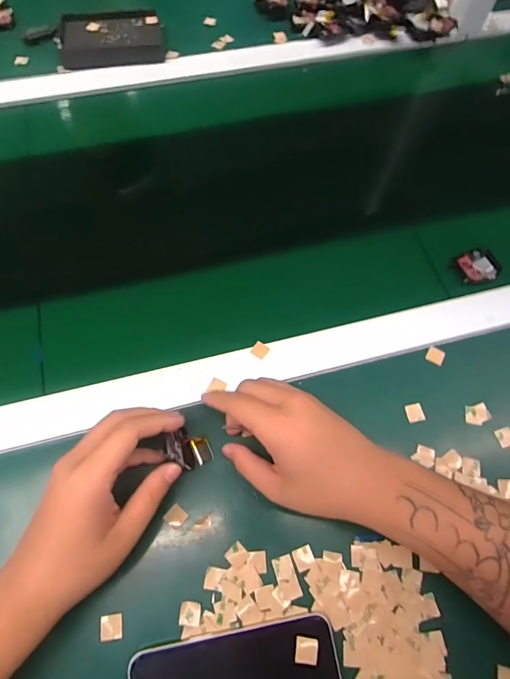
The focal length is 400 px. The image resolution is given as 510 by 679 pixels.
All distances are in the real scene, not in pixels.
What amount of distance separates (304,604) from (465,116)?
819mm

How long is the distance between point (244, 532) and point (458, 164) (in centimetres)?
76.0

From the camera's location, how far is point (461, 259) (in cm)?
43.7

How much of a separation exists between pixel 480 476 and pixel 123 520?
0.295 metres

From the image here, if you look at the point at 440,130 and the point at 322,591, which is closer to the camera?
the point at 322,591

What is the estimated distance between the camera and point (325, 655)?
28.4 cm

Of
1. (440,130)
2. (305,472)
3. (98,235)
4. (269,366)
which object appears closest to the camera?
(305,472)

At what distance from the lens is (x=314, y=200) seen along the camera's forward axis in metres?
0.939

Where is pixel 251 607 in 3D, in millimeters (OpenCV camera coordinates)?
(-3, 204, 300)

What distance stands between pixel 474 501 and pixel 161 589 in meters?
0.238

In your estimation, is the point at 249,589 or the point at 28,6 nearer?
the point at 249,589

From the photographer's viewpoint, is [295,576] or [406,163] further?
[406,163]

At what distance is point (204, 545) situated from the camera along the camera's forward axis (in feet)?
1.031

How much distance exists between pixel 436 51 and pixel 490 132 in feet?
0.539

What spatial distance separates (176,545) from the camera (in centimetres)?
31.1

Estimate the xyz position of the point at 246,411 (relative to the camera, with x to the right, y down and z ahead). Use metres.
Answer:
(-0.006, 0.053, 0.293)

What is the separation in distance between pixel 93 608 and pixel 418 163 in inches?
34.64

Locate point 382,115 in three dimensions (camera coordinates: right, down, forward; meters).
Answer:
(0.246, -0.432, 0.784)

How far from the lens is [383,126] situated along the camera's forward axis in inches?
31.29

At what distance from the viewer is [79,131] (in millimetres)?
500

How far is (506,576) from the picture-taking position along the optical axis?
0.261 m

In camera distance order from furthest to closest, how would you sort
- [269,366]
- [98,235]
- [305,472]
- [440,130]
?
[440,130] > [98,235] > [269,366] > [305,472]

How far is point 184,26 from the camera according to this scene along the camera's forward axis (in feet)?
1.950
